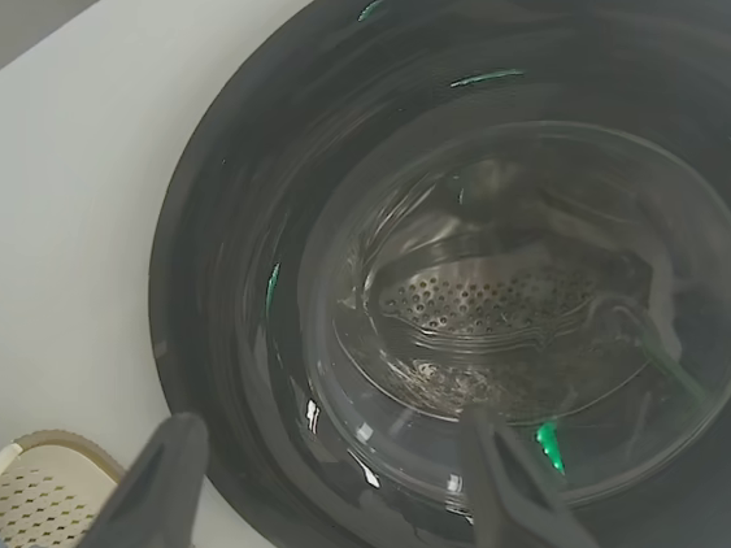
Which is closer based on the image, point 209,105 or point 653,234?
point 209,105

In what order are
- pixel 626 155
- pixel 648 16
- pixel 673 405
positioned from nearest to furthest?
1. pixel 648 16
2. pixel 626 155
3. pixel 673 405

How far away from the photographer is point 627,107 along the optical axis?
0.370 metres

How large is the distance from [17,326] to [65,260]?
0.243 ft

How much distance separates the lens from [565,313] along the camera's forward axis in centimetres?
47.5

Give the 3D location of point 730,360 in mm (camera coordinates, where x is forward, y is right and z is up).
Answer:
(424, 242, -58)

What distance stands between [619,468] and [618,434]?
2.5 cm

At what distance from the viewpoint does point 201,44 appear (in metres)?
0.372

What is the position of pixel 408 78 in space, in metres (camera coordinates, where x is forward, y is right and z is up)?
(0.361, 0.023, 0.104)

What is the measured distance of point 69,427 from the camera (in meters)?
0.499

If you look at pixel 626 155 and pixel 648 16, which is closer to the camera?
pixel 648 16

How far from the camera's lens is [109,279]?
0.438 m

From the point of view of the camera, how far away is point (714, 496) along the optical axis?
44.4cm

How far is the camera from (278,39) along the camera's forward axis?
345 millimetres

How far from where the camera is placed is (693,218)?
40.2 cm

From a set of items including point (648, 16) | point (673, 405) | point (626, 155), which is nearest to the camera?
point (648, 16)

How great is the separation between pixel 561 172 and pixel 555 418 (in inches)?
7.77

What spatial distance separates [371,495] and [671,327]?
9.83 inches

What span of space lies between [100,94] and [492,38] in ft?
0.738

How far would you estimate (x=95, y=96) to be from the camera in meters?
0.388

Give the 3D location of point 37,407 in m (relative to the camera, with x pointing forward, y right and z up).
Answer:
(0.491, -0.261, -0.106)

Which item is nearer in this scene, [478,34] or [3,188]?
[478,34]

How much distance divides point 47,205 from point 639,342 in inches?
16.37
